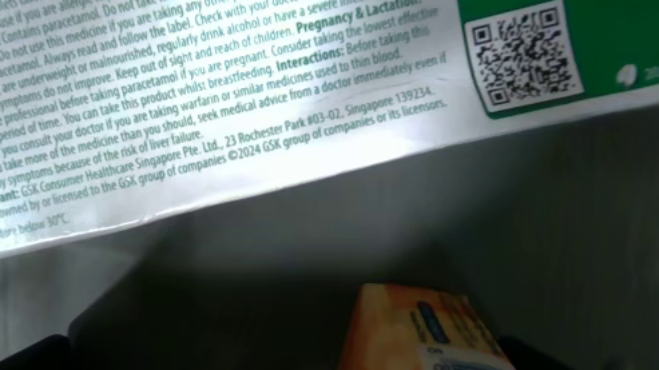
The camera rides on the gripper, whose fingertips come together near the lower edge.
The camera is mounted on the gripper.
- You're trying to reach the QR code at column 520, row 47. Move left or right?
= right
